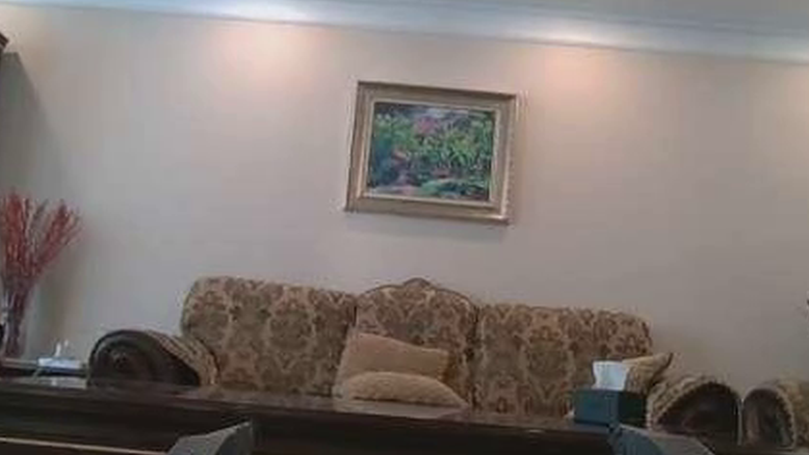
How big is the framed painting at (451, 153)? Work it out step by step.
Actual size: about 77.5 cm
Edges: (353, 145), (510, 158)
Apparent size = sqrt((510 - 353)^2 + (158 - 145)^2) = 158 px
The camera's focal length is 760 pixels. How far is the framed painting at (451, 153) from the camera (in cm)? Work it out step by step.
Distance = focal length * actual size / apparent size = 760 * 77.5 / 158 = 372.8 cm
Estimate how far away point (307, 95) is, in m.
3.766
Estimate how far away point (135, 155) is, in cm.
371.7
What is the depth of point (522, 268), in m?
3.633
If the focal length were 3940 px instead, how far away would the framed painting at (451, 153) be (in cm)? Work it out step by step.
Distance = focal length * actual size / apparent size = 3940 * 77.5 / 158 = 1932.6 cm
